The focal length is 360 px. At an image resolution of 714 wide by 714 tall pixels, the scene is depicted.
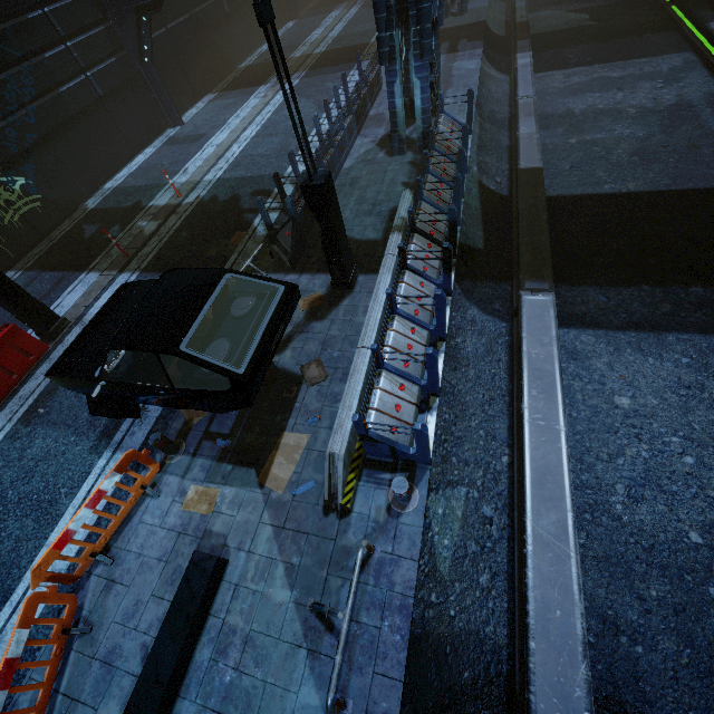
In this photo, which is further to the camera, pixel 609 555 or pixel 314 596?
pixel 609 555

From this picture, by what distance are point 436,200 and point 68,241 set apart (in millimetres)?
12693

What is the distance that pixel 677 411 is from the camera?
20.6 ft

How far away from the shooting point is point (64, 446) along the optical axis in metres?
7.13

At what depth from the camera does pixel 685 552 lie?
5125 millimetres

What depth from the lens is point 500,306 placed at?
27.2 feet

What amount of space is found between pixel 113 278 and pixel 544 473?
1201 centimetres

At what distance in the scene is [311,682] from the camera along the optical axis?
426 cm

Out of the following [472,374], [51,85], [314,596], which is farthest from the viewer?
[51,85]

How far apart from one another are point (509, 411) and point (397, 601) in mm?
3915

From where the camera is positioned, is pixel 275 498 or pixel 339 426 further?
pixel 275 498

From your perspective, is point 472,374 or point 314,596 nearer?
point 314,596

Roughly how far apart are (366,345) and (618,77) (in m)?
16.7

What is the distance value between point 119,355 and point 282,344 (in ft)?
9.68

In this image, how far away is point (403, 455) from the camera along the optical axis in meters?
5.39

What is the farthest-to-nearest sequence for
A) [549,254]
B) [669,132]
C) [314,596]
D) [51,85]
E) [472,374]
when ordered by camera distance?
1. [51,85]
2. [669,132]
3. [549,254]
4. [472,374]
5. [314,596]

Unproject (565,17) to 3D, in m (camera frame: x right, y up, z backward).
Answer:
(11.16, 18.23, -19.16)

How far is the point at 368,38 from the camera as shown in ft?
66.6

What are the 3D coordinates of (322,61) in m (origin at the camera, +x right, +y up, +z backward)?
(-1.85, 16.00, -19.36)

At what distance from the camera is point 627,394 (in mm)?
6625

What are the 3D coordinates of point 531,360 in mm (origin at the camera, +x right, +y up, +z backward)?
(3229, -72, -6602)

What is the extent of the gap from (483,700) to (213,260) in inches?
416

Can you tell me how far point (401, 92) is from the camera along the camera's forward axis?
1003 cm
